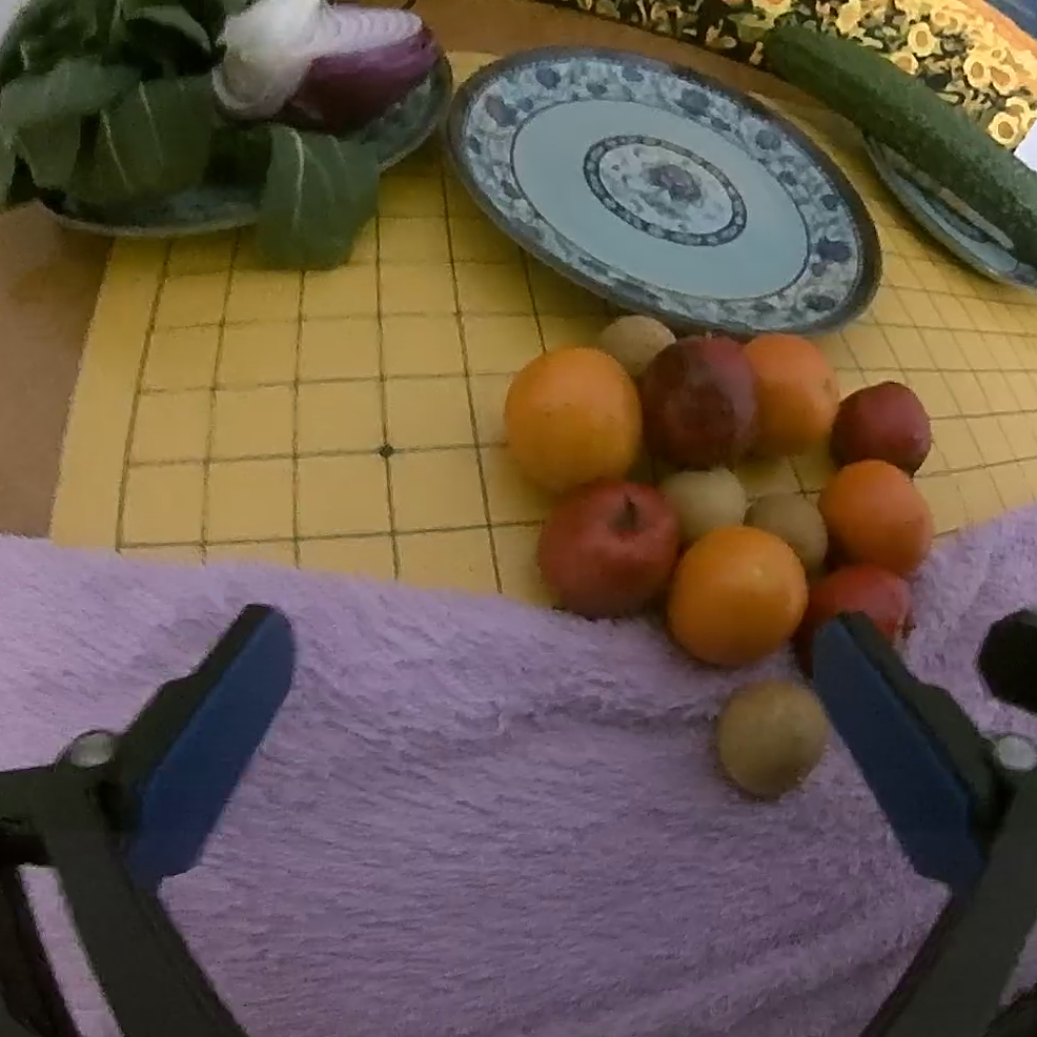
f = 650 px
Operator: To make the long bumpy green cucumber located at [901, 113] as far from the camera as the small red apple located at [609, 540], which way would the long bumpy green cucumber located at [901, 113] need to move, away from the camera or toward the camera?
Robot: toward the camera
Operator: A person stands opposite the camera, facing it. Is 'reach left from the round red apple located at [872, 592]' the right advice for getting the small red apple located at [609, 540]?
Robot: no
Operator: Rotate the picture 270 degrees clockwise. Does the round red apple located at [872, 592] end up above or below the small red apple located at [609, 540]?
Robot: above
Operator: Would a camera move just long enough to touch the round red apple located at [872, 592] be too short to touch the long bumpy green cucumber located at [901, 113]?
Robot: yes
